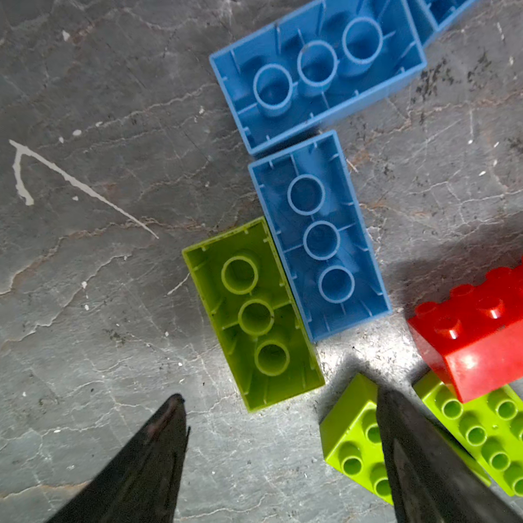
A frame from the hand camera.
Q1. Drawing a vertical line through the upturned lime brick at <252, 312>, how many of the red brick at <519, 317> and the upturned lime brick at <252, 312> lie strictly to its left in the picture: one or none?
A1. none

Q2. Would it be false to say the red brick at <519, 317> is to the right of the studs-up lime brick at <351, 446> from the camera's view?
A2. no

